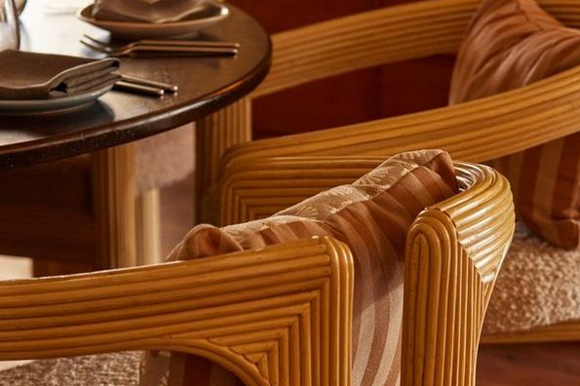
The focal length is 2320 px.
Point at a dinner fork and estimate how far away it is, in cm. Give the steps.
Position in the image: (164, 48)
Edge pixels: (80, 43), (238, 49)
Size in the image = √((238 - 80)² + (49 - 43)²) = 158 px
Real size ≈ 20.3 cm
Depth = focal length × real size / size in the image = 2320 × 20.3 / 158 = 298.1 cm
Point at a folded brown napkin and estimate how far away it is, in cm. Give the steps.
Position in the image: (155, 6)
Edge pixels: (93, 8), (218, 4)
Size in the image = √((218 - 93)² + (8 - 4)²) = 125 px
Real size ≈ 16.6 cm
Depth = focal length × real size / size in the image = 2320 × 16.6 / 125 = 308.1 cm
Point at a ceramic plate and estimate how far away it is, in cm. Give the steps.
Position in the image: (153, 27)
Edge pixels: (81, 19), (225, 19)
Size in the image = 225 - 81 = 144 px
Real size ≈ 18.7 cm
Depth = focal length × real size / size in the image = 2320 × 18.7 / 144 = 301.3 cm
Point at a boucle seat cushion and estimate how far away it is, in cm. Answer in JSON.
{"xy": [558, 280], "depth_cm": 308.4}
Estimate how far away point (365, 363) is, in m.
2.427
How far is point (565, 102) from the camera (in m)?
2.944
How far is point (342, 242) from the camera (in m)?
2.340
